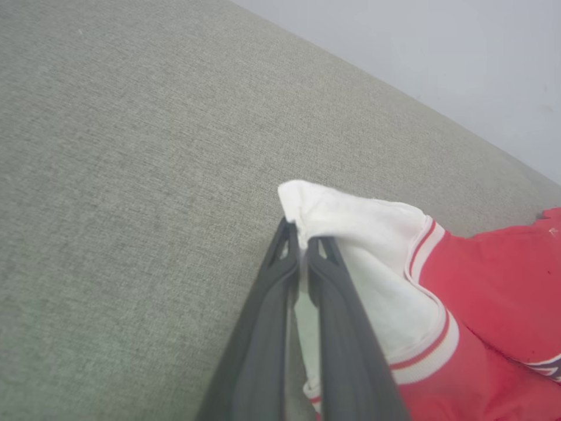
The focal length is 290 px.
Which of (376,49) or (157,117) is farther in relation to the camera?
(376,49)

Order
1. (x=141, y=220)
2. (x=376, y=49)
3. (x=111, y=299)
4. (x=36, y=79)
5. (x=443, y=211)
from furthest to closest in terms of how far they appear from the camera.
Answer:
(x=376, y=49), (x=443, y=211), (x=36, y=79), (x=141, y=220), (x=111, y=299)

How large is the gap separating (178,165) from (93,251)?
67mm

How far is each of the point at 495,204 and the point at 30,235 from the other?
388 millimetres

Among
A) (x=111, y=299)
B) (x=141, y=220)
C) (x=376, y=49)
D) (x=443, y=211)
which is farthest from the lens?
(x=376, y=49)

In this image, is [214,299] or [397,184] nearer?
[214,299]

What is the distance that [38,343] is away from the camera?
12.7 centimetres

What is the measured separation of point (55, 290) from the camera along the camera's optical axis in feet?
0.45

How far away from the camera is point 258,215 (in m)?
0.18

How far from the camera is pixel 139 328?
0.14 m

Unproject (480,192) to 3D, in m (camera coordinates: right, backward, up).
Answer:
(0.224, -0.295, 0.020)

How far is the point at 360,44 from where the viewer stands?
0.57 meters

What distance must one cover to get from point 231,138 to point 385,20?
511 millimetres

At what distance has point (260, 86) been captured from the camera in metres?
0.26

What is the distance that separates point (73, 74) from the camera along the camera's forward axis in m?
0.20

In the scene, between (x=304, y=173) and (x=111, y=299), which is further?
(x=304, y=173)

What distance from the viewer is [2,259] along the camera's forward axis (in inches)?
5.34

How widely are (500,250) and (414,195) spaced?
0.10 meters

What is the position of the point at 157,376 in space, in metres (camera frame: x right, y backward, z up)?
(-0.055, -0.134, -0.074)

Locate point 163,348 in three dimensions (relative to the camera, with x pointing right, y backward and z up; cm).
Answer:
(-5.4, -13.9, -6.4)

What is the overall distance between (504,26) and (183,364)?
0.73 m

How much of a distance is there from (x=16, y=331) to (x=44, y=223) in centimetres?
4.9

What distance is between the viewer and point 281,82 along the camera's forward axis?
0.925 feet
